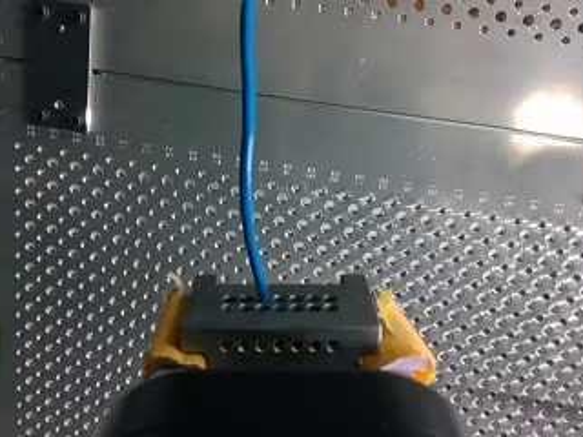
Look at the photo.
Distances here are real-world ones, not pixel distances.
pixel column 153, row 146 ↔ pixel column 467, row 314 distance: 30 centimetres
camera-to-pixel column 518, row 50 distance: 42 centimetres
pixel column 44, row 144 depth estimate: 46 centimetres
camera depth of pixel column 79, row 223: 48 centimetres
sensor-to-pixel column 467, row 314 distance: 48 centimetres
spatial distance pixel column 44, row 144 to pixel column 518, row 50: 39 centimetres
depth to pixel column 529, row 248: 46 centimetres
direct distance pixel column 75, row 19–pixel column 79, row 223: 17 centimetres
